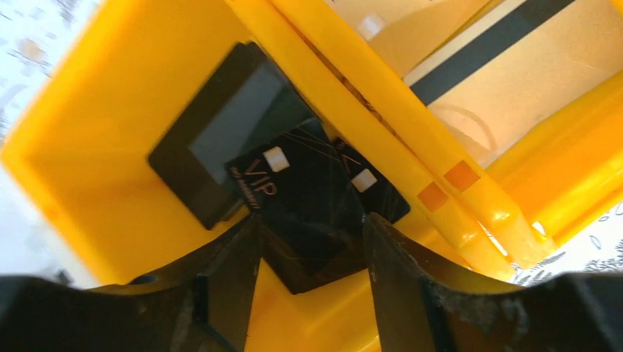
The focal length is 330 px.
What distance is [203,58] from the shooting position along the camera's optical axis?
16.0 cm

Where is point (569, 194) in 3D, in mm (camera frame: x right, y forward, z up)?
(92, 115, -7)

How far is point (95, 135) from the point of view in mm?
148

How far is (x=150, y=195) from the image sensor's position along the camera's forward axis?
17.4 centimetres

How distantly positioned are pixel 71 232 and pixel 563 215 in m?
0.188

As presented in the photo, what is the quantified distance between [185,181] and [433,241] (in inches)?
5.29

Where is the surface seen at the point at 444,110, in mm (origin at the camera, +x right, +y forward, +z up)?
(64, 156, 32)

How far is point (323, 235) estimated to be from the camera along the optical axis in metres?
0.157

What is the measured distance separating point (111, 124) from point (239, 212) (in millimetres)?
75

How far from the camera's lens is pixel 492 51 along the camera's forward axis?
14.9 cm

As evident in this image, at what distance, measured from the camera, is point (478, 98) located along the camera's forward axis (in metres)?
0.153

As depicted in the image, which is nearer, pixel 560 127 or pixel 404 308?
pixel 404 308

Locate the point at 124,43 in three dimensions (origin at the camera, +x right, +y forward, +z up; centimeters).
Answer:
(-7.1, 12.4, 5.1)

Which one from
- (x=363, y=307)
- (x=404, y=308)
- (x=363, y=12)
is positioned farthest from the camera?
(x=363, y=307)

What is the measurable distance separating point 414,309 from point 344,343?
0.317 ft

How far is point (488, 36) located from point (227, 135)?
0.134 metres

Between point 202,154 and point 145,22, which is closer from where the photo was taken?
point 145,22

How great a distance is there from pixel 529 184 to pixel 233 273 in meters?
0.121

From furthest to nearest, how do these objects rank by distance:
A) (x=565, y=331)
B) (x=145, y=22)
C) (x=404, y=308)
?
(x=145, y=22) > (x=404, y=308) > (x=565, y=331)

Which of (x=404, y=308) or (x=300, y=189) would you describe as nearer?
(x=404, y=308)

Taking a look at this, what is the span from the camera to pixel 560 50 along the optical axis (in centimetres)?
14.3

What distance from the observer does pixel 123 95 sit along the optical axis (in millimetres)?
143

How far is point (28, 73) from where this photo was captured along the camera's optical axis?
0.222 meters
